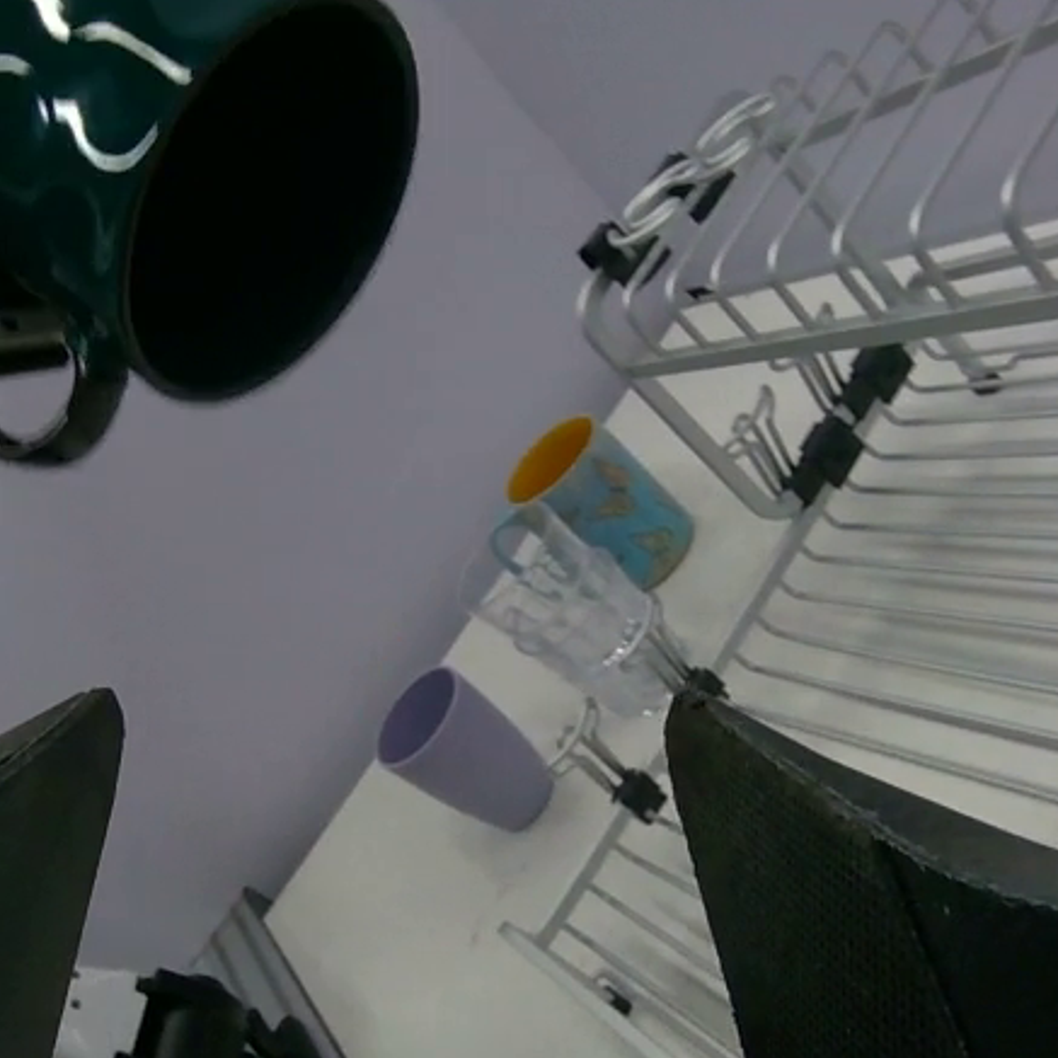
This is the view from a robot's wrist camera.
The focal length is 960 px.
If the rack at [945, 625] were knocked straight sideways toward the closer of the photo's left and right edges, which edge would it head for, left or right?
Right.
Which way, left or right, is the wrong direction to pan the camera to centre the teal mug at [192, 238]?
Right.
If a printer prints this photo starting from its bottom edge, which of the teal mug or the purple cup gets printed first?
The purple cup.
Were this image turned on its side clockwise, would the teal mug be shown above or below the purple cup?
Above.
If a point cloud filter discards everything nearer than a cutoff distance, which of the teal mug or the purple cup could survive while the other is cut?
The purple cup.
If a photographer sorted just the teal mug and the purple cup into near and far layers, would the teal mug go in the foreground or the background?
The foreground.
